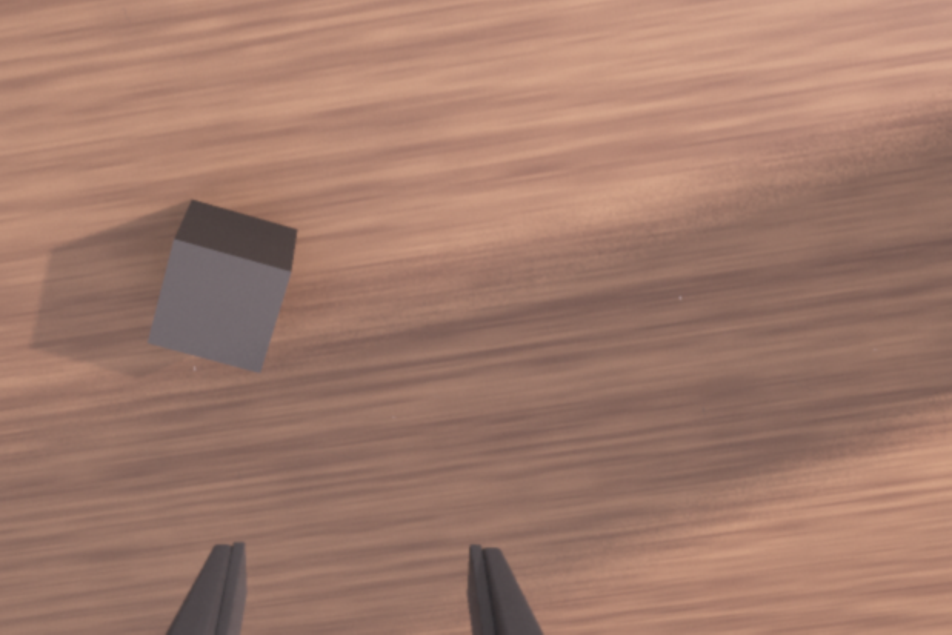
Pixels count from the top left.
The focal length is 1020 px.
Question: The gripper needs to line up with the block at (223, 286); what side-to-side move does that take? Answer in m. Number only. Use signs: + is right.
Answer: -0.048

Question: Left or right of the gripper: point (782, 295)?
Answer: right

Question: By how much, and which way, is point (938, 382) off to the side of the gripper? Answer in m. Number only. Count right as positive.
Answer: 0.232

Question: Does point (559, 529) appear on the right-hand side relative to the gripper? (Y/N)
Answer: Y

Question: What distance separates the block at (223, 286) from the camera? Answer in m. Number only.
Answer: 0.352

